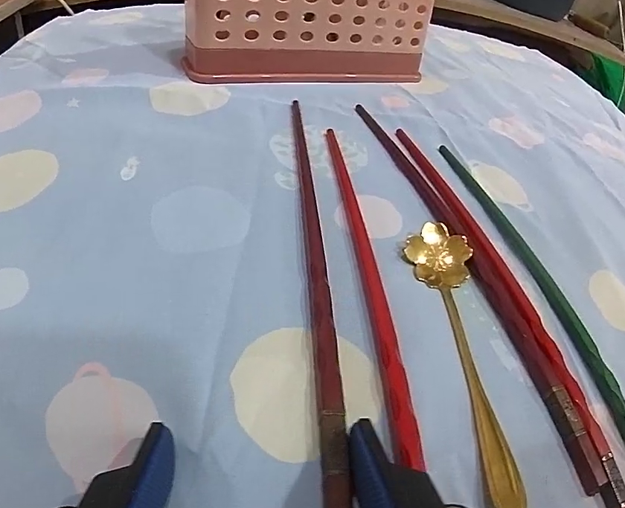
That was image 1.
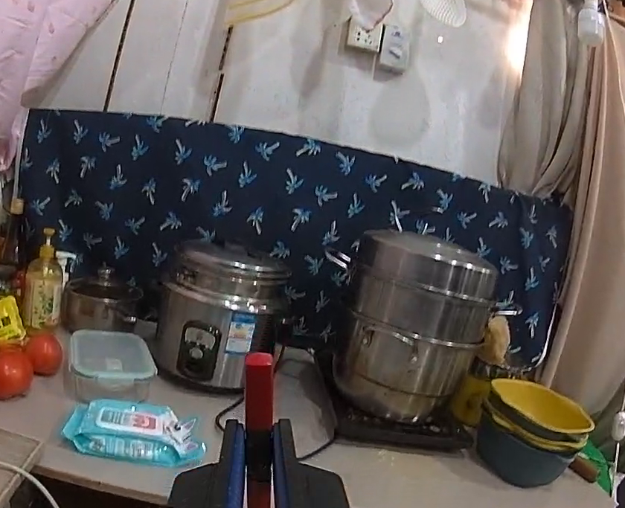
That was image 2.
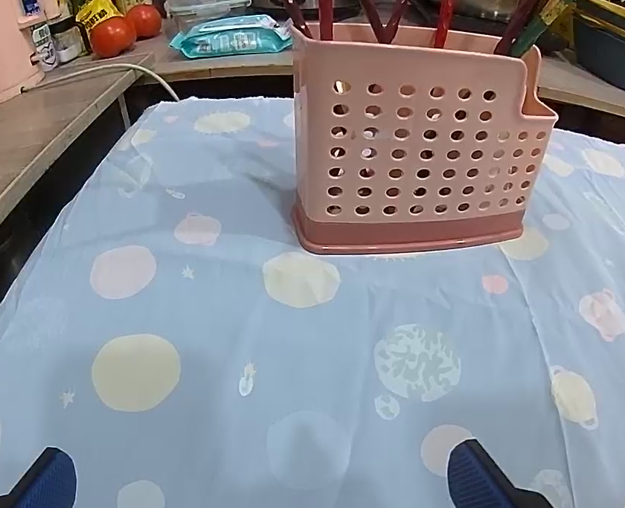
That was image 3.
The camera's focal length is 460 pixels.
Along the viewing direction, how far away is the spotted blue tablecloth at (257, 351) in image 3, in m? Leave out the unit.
0.251

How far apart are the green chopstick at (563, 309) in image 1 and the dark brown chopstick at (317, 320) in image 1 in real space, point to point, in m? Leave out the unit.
0.105

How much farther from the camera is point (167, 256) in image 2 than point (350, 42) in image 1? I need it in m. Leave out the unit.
0.756

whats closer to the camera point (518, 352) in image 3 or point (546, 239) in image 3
point (518, 352) in image 3

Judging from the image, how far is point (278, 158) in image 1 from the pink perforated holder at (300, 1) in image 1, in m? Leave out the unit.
0.129

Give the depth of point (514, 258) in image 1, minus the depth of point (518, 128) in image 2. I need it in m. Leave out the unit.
-0.995

